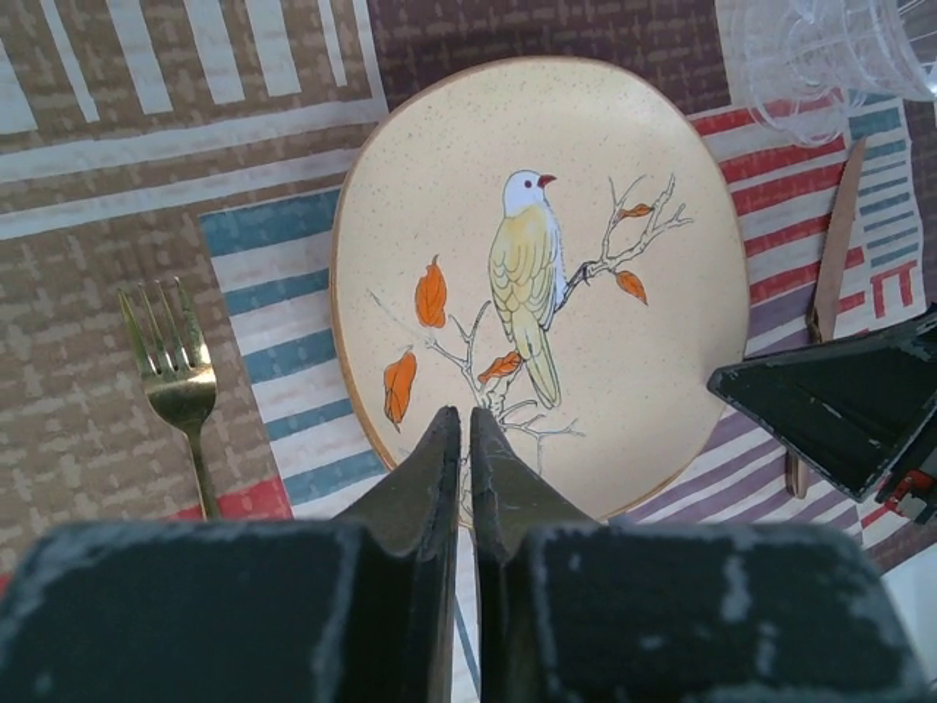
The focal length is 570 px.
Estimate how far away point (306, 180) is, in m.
0.22
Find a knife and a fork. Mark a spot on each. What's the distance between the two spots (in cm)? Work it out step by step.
Knife: at (822, 318), depth ≈ 32.9 cm
Fork: at (180, 384), depth ≈ 20.8 cm
Gap across the image ≈ 31.2 cm
Depth gap = 32.9 − 20.8 = 12.1 cm
Distance = √(gap across the image² + depth gap²) = √(31.2² + 12.1²) = 33.5 cm
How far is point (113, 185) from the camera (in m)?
0.20
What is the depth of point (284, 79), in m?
0.21
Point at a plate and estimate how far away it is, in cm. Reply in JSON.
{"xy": [538, 257], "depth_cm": 25.3}
